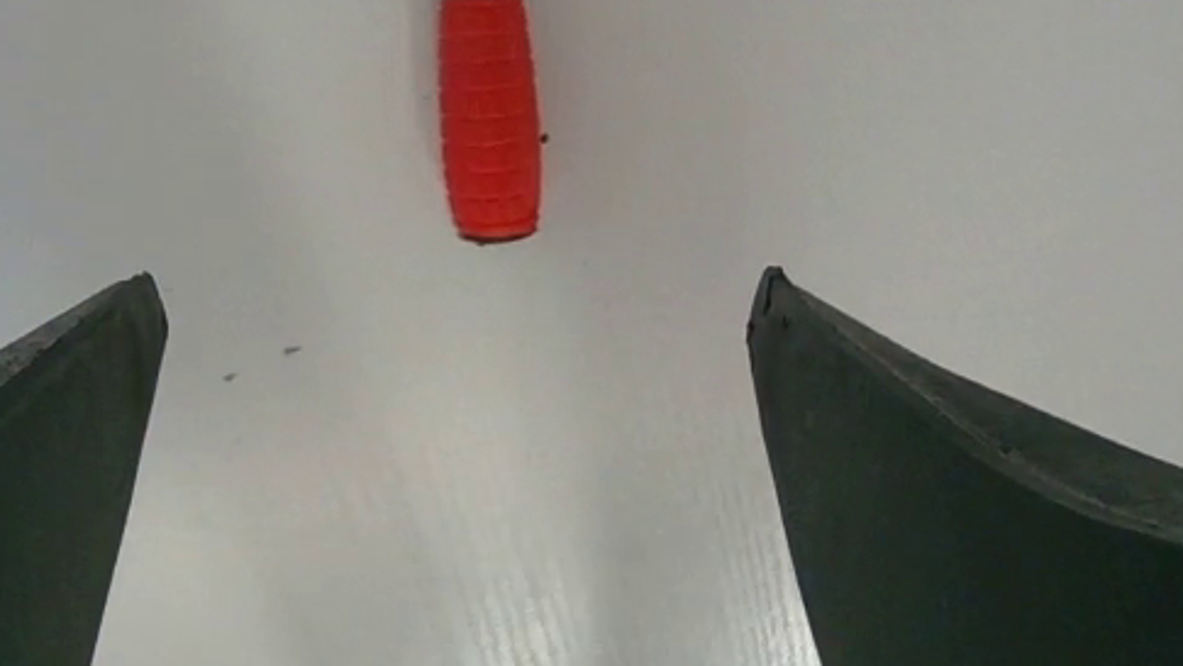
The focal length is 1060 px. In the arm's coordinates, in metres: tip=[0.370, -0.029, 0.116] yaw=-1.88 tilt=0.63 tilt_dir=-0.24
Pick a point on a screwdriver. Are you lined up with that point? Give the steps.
Screwdriver: at (489, 57)
Where the gripper would land if it went straight down: (473, 153)
Offset right in the picture ≈ 0.003 m
Offset up in the picture ≈ 0.021 m
Picture right, in the arm's axes = (cos(yaw), sin(yaw)) = (cos(-1.88), sin(-1.88)) = (-0.304, -0.953)
Picture up, in the arm's axes = (-sin(yaw), cos(yaw)) = (0.953, -0.304)
Move = offset right × picture right + offset up × picture up = 0.003 × (-0.304, -0.953) + 0.021 × (0.953, -0.304) = (0.019, -0.009) m
New position = tip + move = (0.370, -0.029) + (0.019, -0.009) = (0.389, -0.038) m
Distance to move = √(0.019² + (-0.009)²) = 0.021 m
Lined up (within 0.02 m)? 0.021 ≥ 0.02, so no
